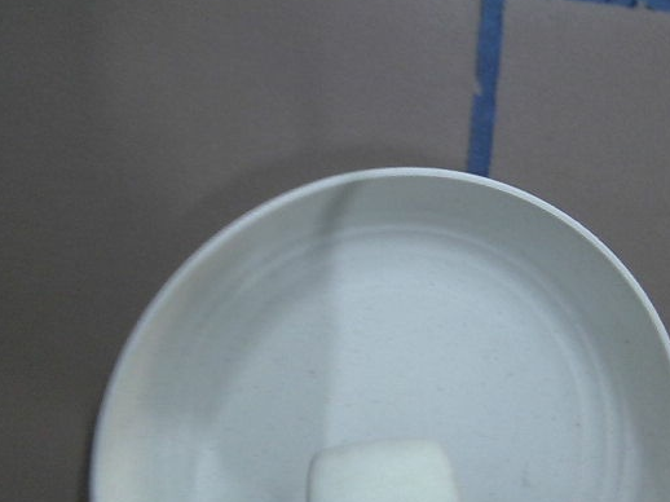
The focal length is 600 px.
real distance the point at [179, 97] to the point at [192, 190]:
35 mm
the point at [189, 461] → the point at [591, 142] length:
204 mm
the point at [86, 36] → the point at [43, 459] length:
161 mm
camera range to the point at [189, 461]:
229 mm
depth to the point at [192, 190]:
237 mm
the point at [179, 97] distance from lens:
233 mm
